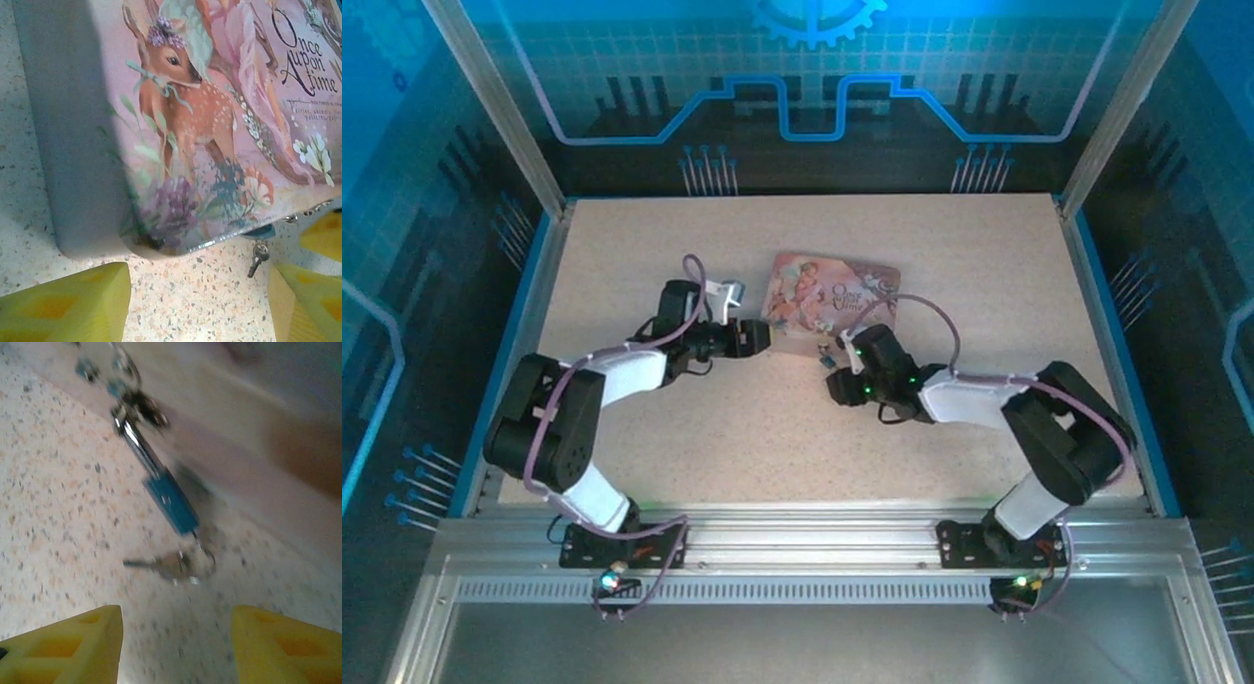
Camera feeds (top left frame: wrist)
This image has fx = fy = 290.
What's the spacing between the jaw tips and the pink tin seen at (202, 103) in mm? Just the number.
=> 64
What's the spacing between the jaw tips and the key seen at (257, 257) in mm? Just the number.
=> 154
